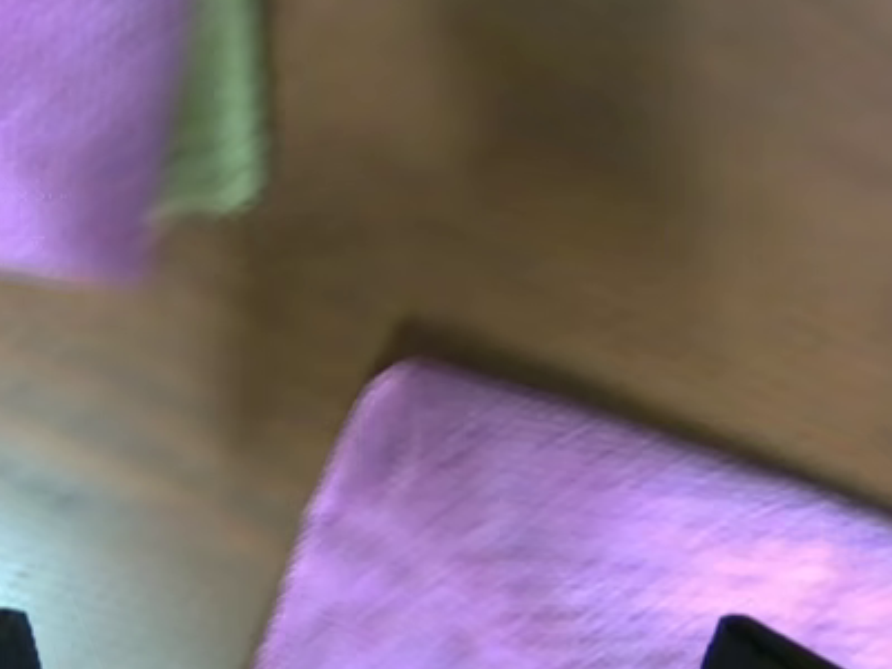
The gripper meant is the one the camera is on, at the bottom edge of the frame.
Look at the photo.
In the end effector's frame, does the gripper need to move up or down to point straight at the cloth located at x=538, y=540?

It's down.

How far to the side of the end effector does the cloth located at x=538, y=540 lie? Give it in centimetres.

Best guess: 5.3 cm right.

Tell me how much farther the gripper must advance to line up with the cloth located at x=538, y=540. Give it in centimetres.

Roughly 10.6 cm.

